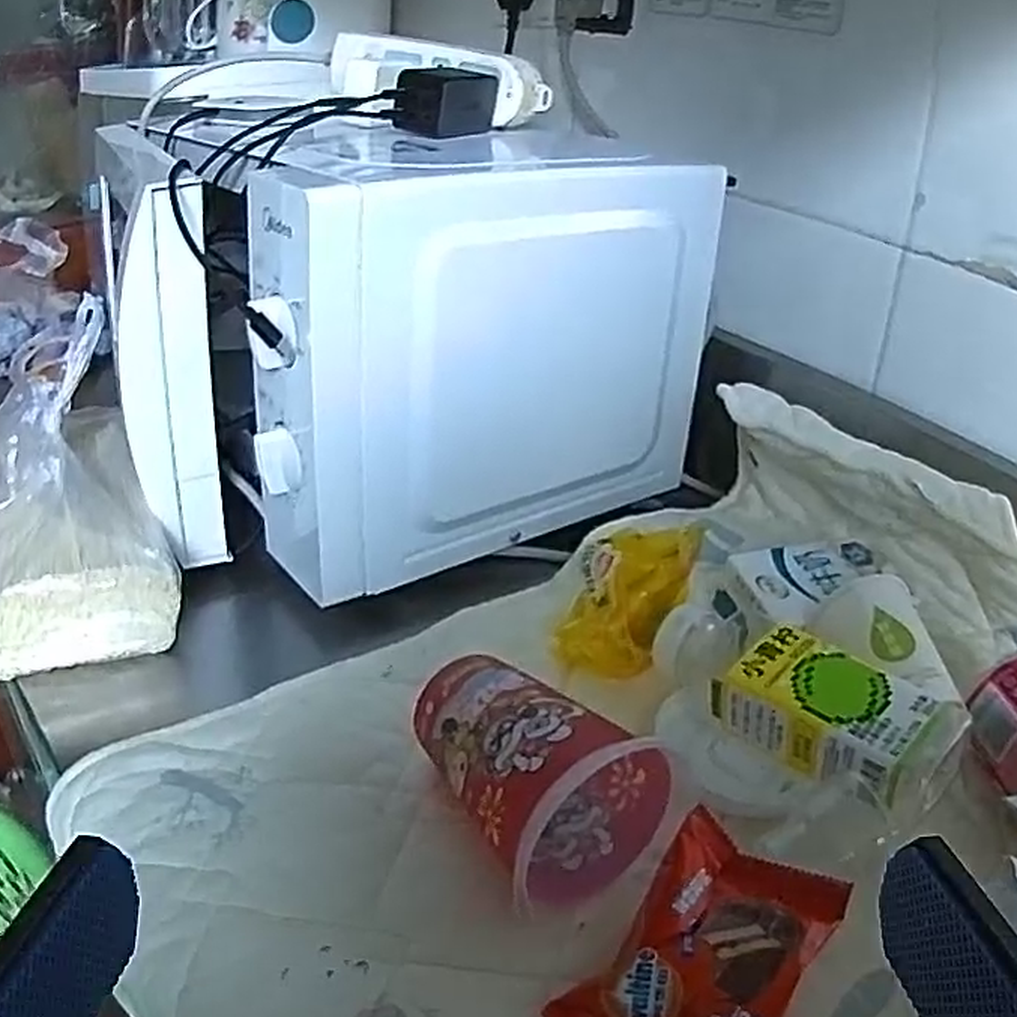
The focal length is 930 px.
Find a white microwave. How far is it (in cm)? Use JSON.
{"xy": [442, 352], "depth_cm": 47.6}
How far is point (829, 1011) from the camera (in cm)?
33.1
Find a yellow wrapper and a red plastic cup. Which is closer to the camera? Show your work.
Yellow wrapper: pixel (622, 600), depth ≈ 47.9 cm
Red plastic cup: pixel (540, 787), depth ≈ 33.8 cm
Depths: 33.8 < 47.9
Closer: red plastic cup
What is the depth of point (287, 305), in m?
0.436
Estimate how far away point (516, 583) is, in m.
0.576
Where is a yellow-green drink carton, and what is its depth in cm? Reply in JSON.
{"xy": [817, 705], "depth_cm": 39.9}
